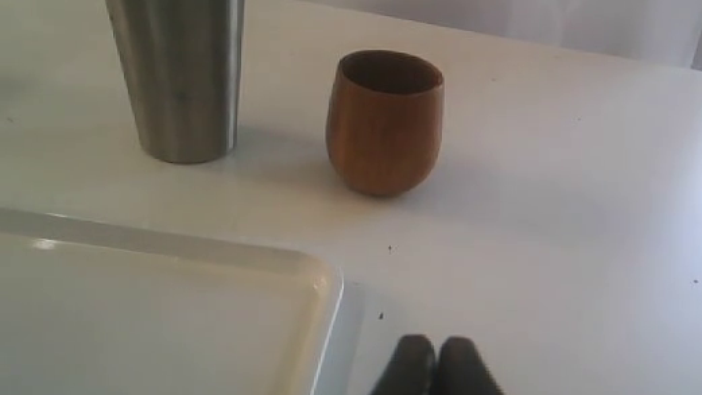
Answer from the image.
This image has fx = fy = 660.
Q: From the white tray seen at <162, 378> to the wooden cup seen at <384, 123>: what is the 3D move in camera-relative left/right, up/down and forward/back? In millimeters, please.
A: right by 94, up by 129, forward by 93
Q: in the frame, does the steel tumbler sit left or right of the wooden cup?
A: left
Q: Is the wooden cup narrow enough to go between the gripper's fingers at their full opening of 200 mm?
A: Yep.
